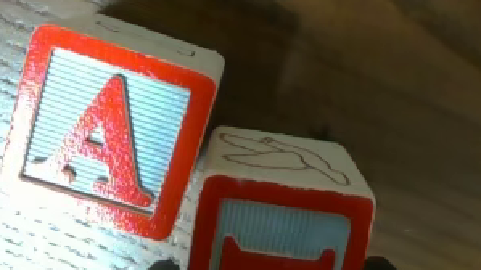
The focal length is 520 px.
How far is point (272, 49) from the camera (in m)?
0.11
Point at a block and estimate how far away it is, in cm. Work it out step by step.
Position in the image: (287, 198)
Edges: (195, 225), (365, 250)
Apparent size = sqrt((365 - 195)**2 + (250 - 225)**2) = 172 px
Actual size ~ 2.9 cm
Distance from the camera = focal length * actual size / apparent size = 520 * 2.9 / 172 = 8.8 cm
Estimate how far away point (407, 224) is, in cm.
12.2
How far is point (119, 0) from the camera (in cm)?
10.8
